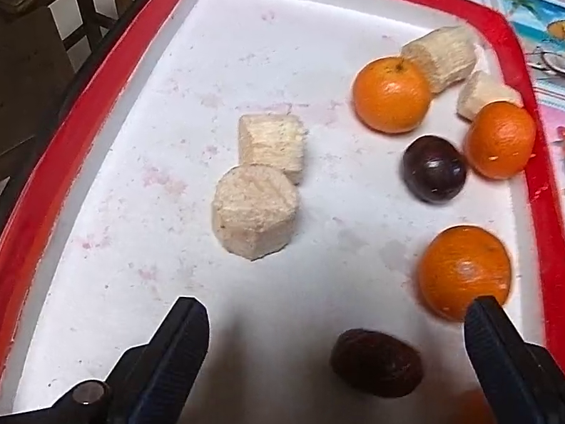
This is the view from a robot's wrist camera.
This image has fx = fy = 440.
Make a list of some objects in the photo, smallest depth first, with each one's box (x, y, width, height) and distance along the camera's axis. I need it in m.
- dark purple grape: [330, 329, 94, 69]; 0.134 m
- white yam chunk: [212, 165, 87, 96]; 0.151 m
- white yam chunk: [238, 113, 68, 71]; 0.166 m
- dark purple grape: [402, 136, 65, 67]; 0.180 m
- white yam chunk: [457, 71, 67, 50]; 0.213 m
- white yam chunk: [401, 25, 76, 70]; 0.219 m

